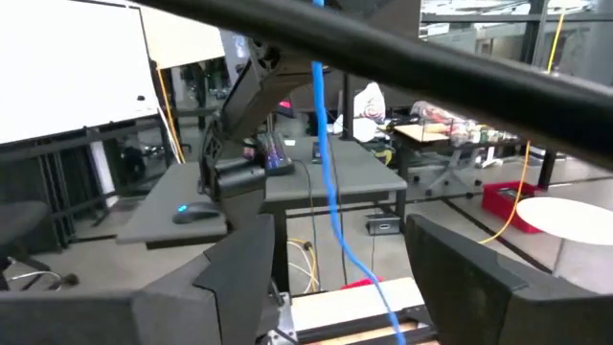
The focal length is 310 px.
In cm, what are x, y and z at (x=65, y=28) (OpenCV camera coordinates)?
(-171.7, -100.9, 212.4)

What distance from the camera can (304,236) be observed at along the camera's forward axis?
2490 millimetres

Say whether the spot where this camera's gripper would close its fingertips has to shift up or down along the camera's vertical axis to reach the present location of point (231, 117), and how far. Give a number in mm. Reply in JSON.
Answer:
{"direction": "up", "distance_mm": 84}

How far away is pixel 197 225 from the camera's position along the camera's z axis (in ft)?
2.68

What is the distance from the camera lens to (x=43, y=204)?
1.64 m

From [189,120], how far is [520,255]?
3211 mm

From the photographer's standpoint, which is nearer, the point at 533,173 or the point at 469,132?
the point at 469,132

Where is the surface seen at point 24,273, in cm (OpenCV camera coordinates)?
(-184.4, 64.1, 195.7)

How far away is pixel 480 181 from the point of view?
3.24m

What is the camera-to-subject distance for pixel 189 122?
329.3cm

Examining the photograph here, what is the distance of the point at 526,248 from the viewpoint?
87.00 inches

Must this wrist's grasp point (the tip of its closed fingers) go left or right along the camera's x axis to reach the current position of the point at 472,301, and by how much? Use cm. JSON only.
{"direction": "right", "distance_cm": 2.5}

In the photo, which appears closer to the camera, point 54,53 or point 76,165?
point 54,53

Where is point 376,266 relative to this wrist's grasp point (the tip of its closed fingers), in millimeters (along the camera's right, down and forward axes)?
(427, 615, 1979)

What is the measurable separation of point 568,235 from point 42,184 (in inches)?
122.85

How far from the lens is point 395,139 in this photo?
2.39 metres

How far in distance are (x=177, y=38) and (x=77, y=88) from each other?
3.223 feet

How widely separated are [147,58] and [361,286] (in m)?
2.77

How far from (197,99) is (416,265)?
3531 millimetres

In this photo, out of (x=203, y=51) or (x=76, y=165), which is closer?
(x=76, y=165)

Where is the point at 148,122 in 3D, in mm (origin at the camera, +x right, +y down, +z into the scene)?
(-1510, -473, 2836)

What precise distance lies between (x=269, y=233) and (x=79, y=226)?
10.348 feet

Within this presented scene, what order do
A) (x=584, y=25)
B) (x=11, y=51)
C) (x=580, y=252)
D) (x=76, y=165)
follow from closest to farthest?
1. (x=11, y=51)
2. (x=580, y=252)
3. (x=76, y=165)
4. (x=584, y=25)

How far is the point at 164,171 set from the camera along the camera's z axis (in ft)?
10.55

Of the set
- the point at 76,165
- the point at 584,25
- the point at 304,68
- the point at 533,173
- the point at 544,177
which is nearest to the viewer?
the point at 304,68

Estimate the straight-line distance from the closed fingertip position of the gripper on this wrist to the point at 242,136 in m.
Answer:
0.30

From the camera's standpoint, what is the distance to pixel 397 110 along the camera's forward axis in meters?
3.35
